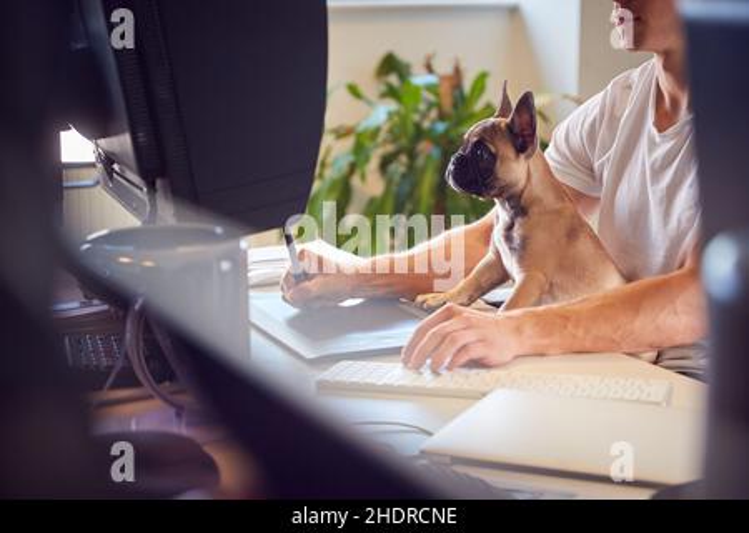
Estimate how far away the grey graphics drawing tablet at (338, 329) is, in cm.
116.7
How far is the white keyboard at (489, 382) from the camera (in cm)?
94.9
